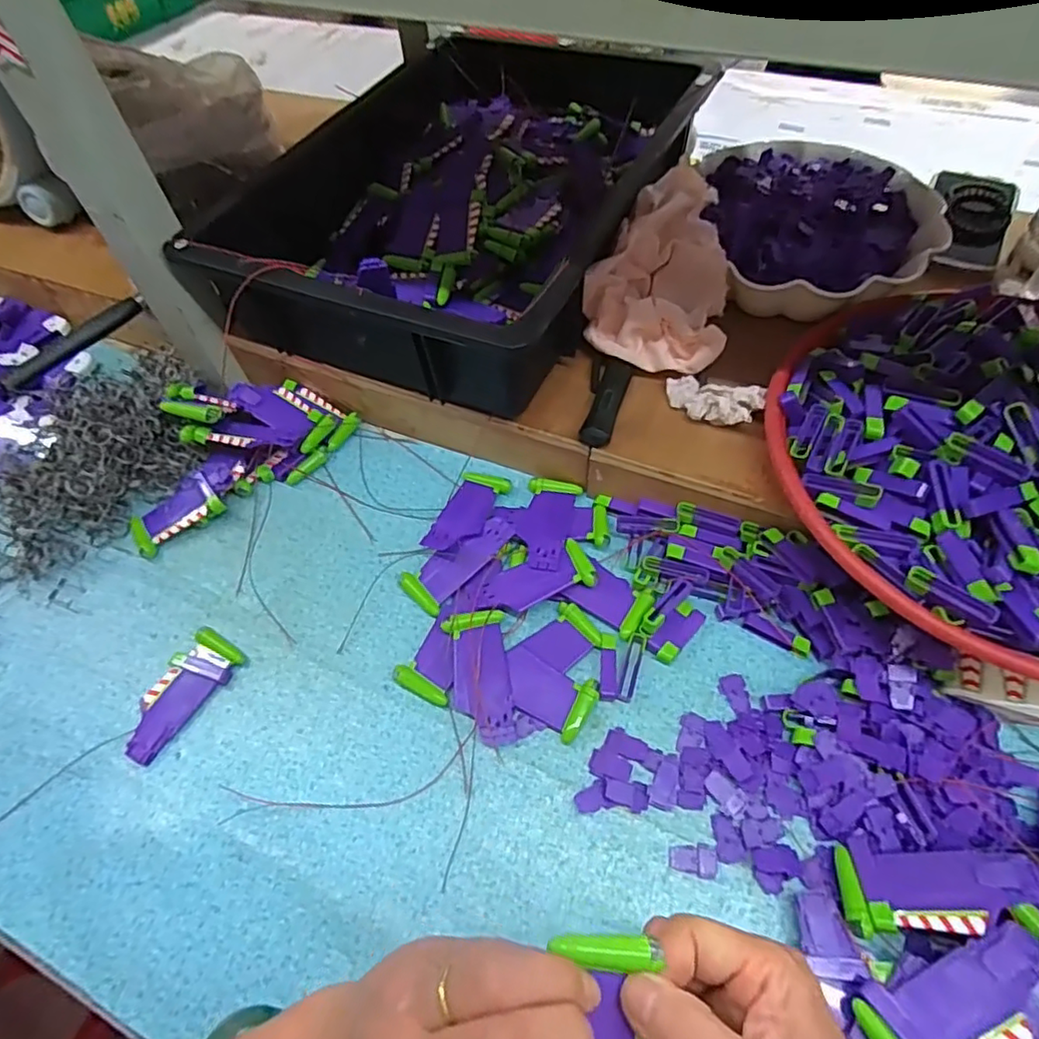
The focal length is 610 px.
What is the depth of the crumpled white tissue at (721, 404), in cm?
46.1
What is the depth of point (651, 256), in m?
0.460
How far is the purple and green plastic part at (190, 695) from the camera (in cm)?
42.7
